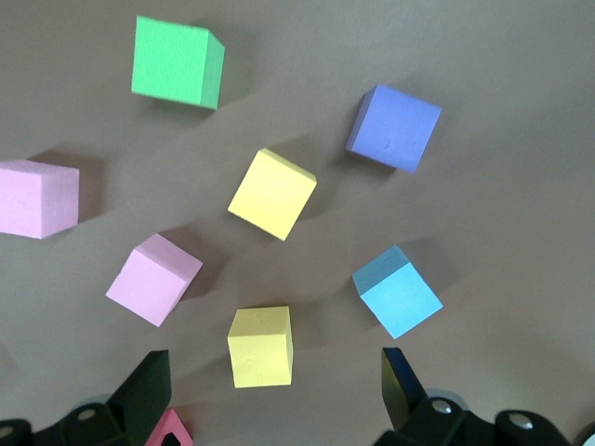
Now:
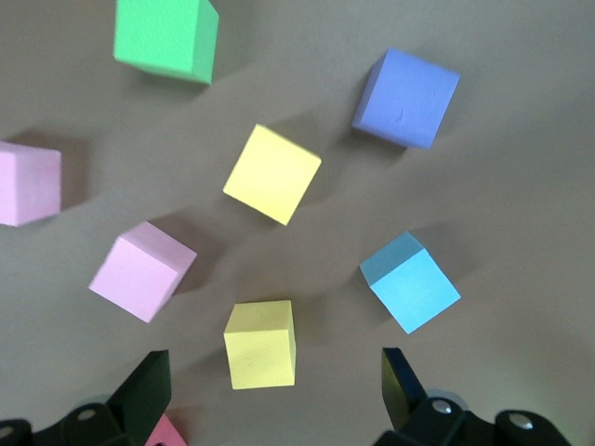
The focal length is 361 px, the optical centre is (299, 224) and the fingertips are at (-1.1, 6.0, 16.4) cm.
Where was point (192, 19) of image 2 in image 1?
[201, 58]
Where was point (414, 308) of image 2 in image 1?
[400, 315]
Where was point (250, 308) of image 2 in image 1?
[251, 314]
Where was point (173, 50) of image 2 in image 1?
[184, 85]
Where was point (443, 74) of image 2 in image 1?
[427, 108]
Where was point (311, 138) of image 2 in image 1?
[309, 159]
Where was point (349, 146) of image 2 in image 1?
[342, 166]
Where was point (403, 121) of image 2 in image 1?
[391, 148]
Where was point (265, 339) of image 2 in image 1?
[264, 342]
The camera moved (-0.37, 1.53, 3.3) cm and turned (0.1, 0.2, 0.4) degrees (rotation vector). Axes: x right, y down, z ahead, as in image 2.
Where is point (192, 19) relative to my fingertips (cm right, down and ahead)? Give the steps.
Same point in image 1: (201, 58)
Lens distortion: small
Corrected for the turn = (201, 58) rotated by (-0.1, -0.2, -0.4) degrees = (199, 59)
Disparity in y = 59 - 19 = 40 px
Pixels from centre = 59 - 224 = -165 px
Depth = (focal length · move down - pixels from centre · move ahead) / disparity = (361 · 1.53 - (-165) · 3.3) / 40 = (552.33 - (-544.5)) / 40 = 1096.83 / 40 = 27.4 cm
Right of the camera ≈ -8.2 cm
Down from the camera ≈ -15.7 cm
From the fingertips = (right, down, depth) - fingertips = (-8.2, -15.7, 27.4) - (-1.1, 6.0, 16.4) = (-7.1, -21.7, 11.0) cm
Would the fingertips close on that exact spot? no
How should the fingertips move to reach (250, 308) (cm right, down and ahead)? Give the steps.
Same point in image 1: (251, 314)
Lens distortion: small
Corrected for the turn = (251, 314) rotated by (-0.1, -0.2, -0.4) degrees = (250, 315)
Disparity in y = 315 - 308 = 7 px, too small to triangulate
Estimated depth ≈ 37.4 cm
Right of the camera = (x - centre x) · depth / focal length = (250 - 299) · 37.4 / 361 = -5.1 cm
Down from the camera = (y - centre y) · depth / focal length = (308 - 224) · 37.4 / 361 = 8.7 cm
From the fingertips = (right, down, depth) - fingertips = (-5.1, 8.7, 37.4) - (-1.1, 6.0, 16.4) = (-4.0, 2.7, 21.0) cm
Would the fingertips close on that exact spot? no
